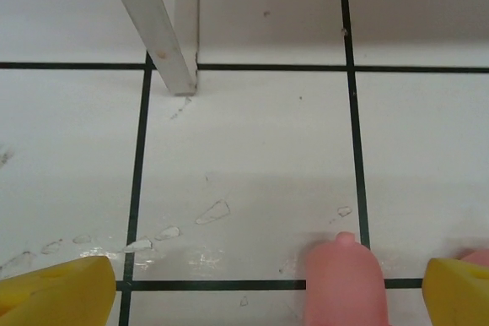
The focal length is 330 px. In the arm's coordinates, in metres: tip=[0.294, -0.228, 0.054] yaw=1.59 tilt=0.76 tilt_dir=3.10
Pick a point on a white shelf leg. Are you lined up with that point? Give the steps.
White shelf leg: pixel (152, 24)
Where the gripper would land if it went straight down: (260, 267)
Gap right in the picture: about -0.039 m
Gap up in the picture: about 0.077 m
Picture right, in the arm's axes = (cos(yaw), sin(yaw)) = (cos(1.59), sin(1.59)) = (-0.019, 1.000)
Picture up, in the arm's axes = (-sin(yaw), cos(yaw)) = (-1.000, -0.019)
Move = gap right * picture right + gap up * picture up = -0.039 * (-0.019, 1.000) + 0.077 * (-1.000, -0.019) = (-0.076, -0.040) m
New position = tip + move = (0.294, -0.228) + (-0.076, -0.040) = (0.218, -0.268) m
Distance to move = sqrt((-0.076)^2 + (-0.040)^2) = 0.086 m
Lined up (within 0.02 m)? 0.086 >= 0.02, so no
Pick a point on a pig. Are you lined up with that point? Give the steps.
Pig: pixel (346, 296)
Where the gripper would land if it went straight down: (260, 267)
Gap right in the picture: about 0.028 m
Gap up in the picture: about -0.009 m
Picture right, in the arm's axes = (cos(yaw), sin(yaw)) = (cos(1.59), sin(1.59)) = (-0.019, 1.000)
Picture up, in the arm's axes = (-sin(yaw), cos(yaw)) = (-1.000, -0.019)
Move = gap right * picture right + gap up * picture up = 0.028 * (-0.019, 1.000) + (-0.009) * (-1.000, -0.019) = (0.008, 0.028) m
New position = tip + move = (0.294, -0.228) + (0.008, 0.028) = (0.302, -0.200) m
Distance to move = sqrt(0.008^2 + 0.028^2) = 0.029 m
Lined up (within 0.02 m)? 0.029 >= 0.02, so no
